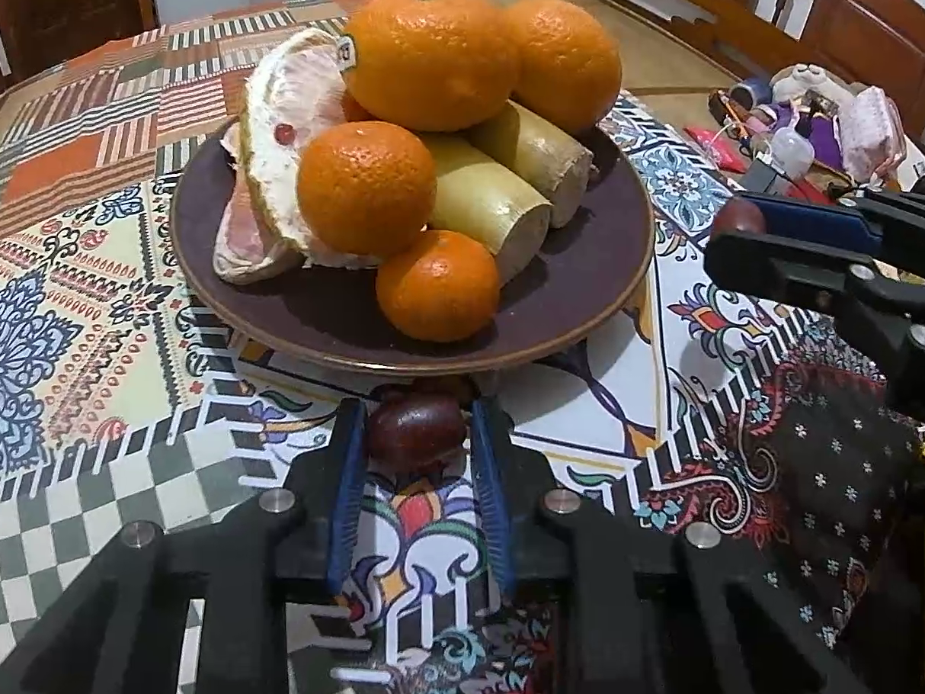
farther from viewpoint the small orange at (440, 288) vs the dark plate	the dark plate
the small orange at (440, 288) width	3.3cm
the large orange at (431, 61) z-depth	13.1cm
